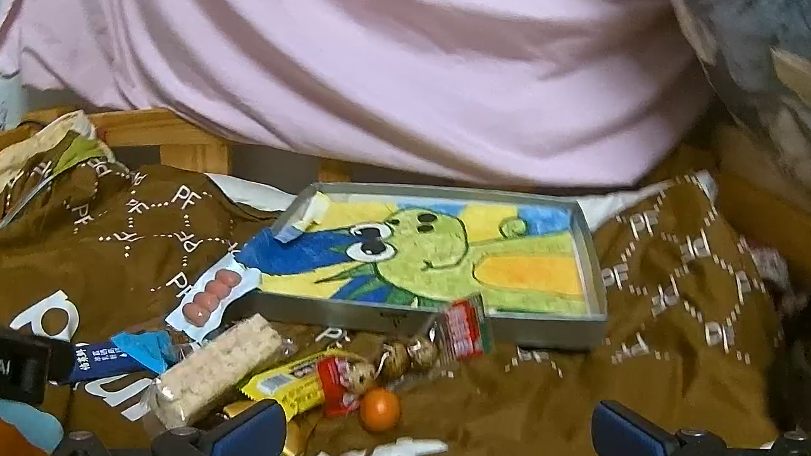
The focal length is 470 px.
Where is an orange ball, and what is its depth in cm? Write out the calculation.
Location: (381, 410)
Edges: (379, 387), (379, 433)
Size in pixels = 433 - 387 = 46 px
Real size ≈ 3.4 cm
Depth = focal length · real size / size in pixels = 470 · 3.4 / 46 = 34.7 cm
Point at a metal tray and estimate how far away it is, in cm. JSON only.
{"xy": [591, 257], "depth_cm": 48.4}
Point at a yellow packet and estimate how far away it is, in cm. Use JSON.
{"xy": [288, 384], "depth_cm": 32.7}
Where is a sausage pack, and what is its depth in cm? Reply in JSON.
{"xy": [212, 296], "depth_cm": 38.8}
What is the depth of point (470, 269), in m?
0.509
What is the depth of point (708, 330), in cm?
38.1
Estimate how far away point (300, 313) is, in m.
0.420
